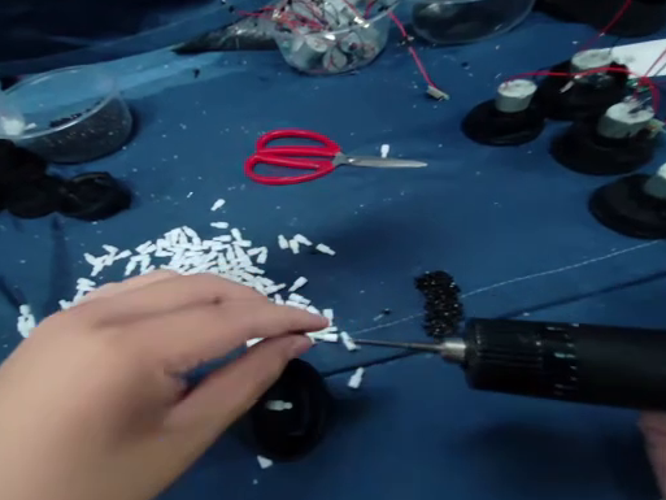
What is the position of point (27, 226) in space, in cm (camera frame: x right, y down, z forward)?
(-27.3, -2.8, 33.0)

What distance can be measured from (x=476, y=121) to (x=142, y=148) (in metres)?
0.30

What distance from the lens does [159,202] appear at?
33.0cm

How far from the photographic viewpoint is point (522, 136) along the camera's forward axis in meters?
0.34

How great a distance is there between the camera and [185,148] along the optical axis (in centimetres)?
37.2

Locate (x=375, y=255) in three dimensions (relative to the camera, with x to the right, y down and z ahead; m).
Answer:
(0.027, 0.005, 0.284)

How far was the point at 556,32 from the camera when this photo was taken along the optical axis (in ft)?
1.32

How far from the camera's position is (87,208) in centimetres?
31.4

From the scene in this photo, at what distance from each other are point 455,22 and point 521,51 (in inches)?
2.82

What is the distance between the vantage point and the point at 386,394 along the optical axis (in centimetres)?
22.7

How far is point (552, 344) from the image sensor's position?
0.15 metres

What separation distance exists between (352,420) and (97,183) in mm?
310

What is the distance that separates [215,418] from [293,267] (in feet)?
0.51

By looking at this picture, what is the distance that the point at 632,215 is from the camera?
275 mm

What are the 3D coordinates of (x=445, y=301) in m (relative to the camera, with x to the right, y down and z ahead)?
(0.065, 0.041, 0.258)

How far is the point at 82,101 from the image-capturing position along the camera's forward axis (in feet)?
1.44

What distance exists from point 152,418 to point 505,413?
6.91 inches

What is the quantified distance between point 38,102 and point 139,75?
12.9 centimetres
